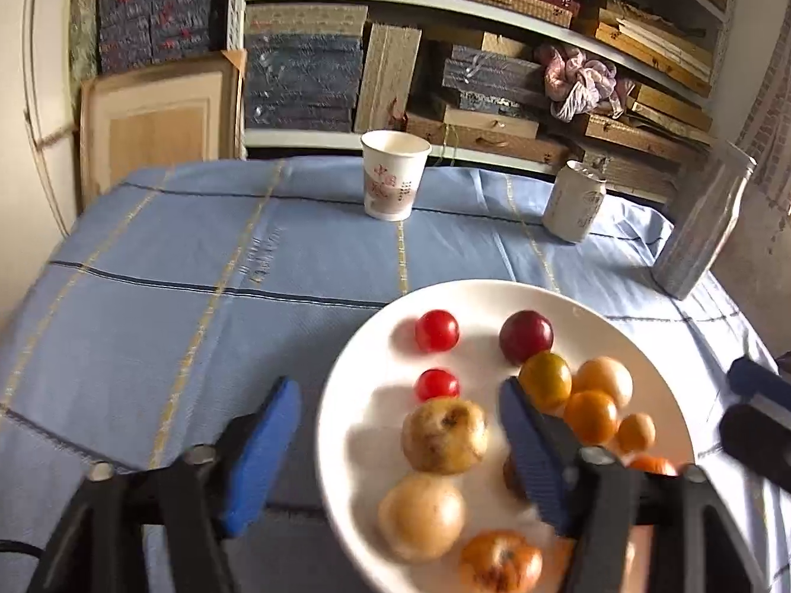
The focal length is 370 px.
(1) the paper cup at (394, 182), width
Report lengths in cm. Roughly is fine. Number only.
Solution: 6
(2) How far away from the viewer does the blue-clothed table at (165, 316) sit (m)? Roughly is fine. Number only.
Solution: 0.25
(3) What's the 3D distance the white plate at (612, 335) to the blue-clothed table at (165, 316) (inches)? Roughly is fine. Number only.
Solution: 14
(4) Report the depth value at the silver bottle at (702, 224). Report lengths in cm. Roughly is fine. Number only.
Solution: 32
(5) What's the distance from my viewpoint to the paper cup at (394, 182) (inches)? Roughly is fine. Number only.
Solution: 14
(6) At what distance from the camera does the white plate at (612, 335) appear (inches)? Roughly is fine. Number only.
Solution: 10
